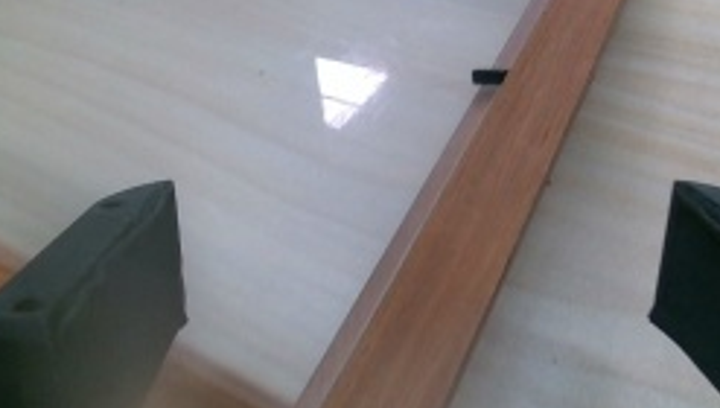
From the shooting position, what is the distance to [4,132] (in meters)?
0.206

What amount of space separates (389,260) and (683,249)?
0.081m

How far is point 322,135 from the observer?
0.185m

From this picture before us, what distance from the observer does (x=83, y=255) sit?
0.076 m

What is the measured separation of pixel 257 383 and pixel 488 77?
103 millimetres

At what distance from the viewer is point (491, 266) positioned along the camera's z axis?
108 millimetres

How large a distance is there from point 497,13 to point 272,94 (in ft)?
0.243

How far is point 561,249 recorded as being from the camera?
0.513ft

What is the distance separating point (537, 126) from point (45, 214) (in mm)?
142

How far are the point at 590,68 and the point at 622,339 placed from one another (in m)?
0.066

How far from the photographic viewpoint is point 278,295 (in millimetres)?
164

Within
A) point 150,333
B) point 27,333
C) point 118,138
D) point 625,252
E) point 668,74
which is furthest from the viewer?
point 118,138

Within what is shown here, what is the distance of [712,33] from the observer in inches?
7.00

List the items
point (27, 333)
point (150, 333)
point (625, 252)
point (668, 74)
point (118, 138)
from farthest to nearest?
point (118, 138)
point (668, 74)
point (625, 252)
point (150, 333)
point (27, 333)

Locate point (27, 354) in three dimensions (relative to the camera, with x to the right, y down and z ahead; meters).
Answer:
(-0.034, 0.015, 0.065)

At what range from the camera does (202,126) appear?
194 millimetres

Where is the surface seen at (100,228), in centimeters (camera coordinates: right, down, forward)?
(-3.4, 0.3, 8.2)

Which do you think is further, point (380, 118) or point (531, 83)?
point (380, 118)

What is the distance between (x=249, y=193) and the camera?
0.180 m

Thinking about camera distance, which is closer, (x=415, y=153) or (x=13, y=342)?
(x=13, y=342)

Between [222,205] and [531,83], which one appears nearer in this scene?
[531,83]

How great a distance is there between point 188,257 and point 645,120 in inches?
5.08

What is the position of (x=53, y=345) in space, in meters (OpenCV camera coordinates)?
(-0.031, 0.014, 0.065)
